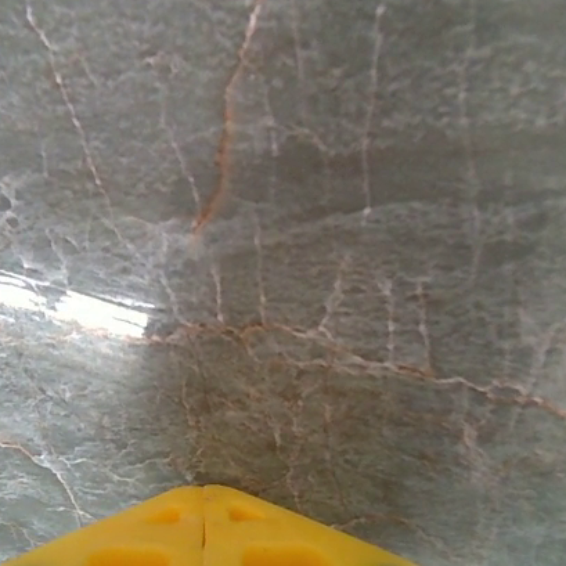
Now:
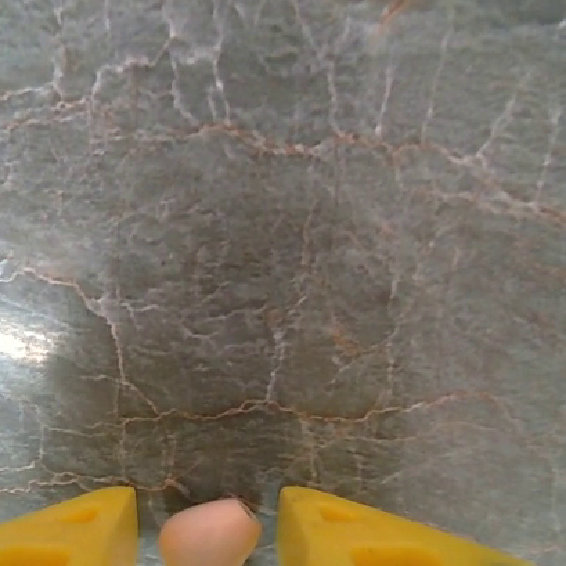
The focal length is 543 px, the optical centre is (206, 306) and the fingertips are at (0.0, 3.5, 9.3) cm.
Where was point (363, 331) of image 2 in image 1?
[261, 471]
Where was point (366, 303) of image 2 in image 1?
[256, 451]
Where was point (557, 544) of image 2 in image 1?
out of view
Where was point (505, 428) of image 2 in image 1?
[423, 544]
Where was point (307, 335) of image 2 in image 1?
[214, 476]
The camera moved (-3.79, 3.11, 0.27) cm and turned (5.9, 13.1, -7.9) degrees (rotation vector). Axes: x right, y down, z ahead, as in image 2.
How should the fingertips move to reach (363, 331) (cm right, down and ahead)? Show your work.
Same point in image 1: (261, 471)
Lens distortion: small
Without the rotation = (261, 471) rotated by (-5.9, -13.1, 7.9) degrees = (108, 534)
Disparity in x = 108 - 363 = -255 px
Pixels from centre = 108 - 206 = -98 px
Depth = (focal length * move right - pixels from centre * move ahead) / disparity = (543 * (-3.79) - (-98) * 0.27) / (-255) = (-2057.97 - (-26.46)) / (-255) = -2031.51 / (-255) = 8.0 cm
Right of the camera = (x - centre x) * depth / focal length = (363 - 206) * 8.0 / 543 = 2.3 cm
Down from the camera = (y - centre y) * depth / focal length = (331 - 306) * 8.0 / 543 = 0.4 cm
From the fingertips = (right, down, depth) - fingertips = (2.3, 0.4, 8.0) - (0.0, 3.5, 9.3) = (2.3, -3.1, -1.3) cm
Would the fingertips close on that exact spot? no
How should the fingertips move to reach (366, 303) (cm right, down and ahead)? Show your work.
Same point in image 1: (256, 451)
Lens distortion: small
Without the rotation = (256, 451) rotated by (-5.9, -13.1, 7.9) degrees = (106, 512)
Disparity in x = 106 - 366 = -260 px
Pixels from centre = 106 - 206 = -100 px
Depth = (focal length * move right - pixels from centre * move ahead) / disparity = (543 * (-3.79) - (-100) * 0.27) / (-260) = (-2057.97 - (-27)) / (-260) = -2030.97 / (-260) = 7.8 cm
Right of the camera = (x - centre x) * depth / focal length = (366 - 206) * 7.8 / 543 = 2.3 cm
Down from the camera = (y - centre y) * depth / focal length = (303 - 306) * 7.8 / 543 = 0.0 cm
From the fingertips = (right, down, depth) - fingertips = (2.3, 0.0, 7.8) - (0.0, 3.5, 9.3) = (2.3, -3.5, -1.5) cm
Would the fingertips close on that exact spot? no
